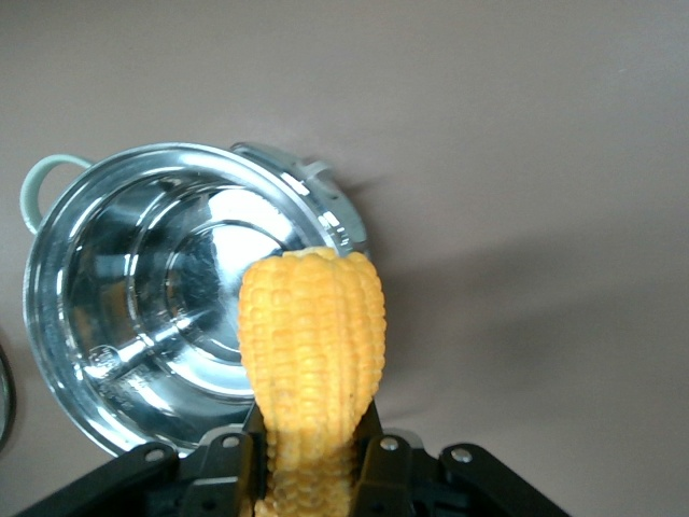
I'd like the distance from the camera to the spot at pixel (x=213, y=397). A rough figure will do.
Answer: Looking through the camera, the spot at pixel (x=213, y=397) is about 0.37 m away.
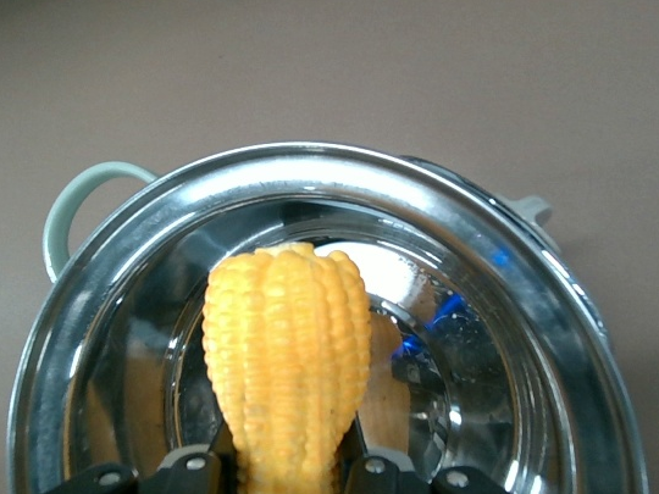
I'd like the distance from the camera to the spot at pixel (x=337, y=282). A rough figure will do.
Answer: Looking through the camera, the spot at pixel (x=337, y=282) is about 0.14 m away.
